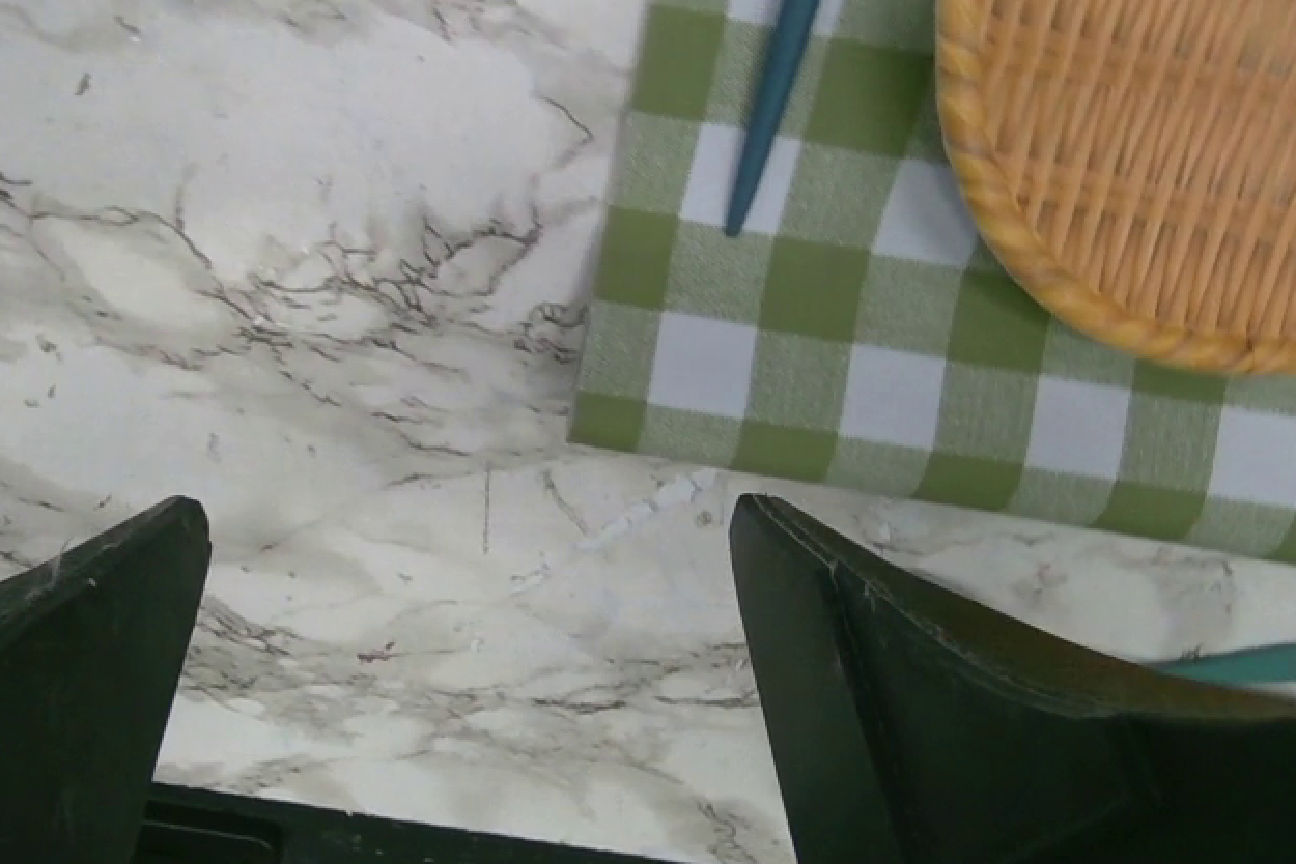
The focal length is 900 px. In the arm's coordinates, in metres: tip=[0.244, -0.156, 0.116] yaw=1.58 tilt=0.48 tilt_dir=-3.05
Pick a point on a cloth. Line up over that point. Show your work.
Cloth: pixel (822, 349)
Going straight down, the gripper lands at: (502, 323)
Offset right in the picture ~ 0.083 m
Offset up in the picture ~ -0.002 m
Picture right, in the arm's axes = (cos(yaw), sin(yaw)) = (cos(1.58), sin(1.58)) = (-0.009, 1.000)
Picture up, in the arm's axes = (-sin(yaw), cos(yaw)) = (-1.000, -0.009)
Move = offset right * picture right + offset up * picture up = 0.083 * (-0.009, 1.000) + (-0.002) * (-1.000, -0.009) = (0.001, 0.083) m
Target = tip + move = (0.244, -0.156) + (0.001, 0.083) = (0.245, -0.073) m
Distance to move = sqrt(0.001**2 + 0.083**2) = 0.083 m
Already lined up (within 0.02 m)? 0.083 >= 0.02, so no
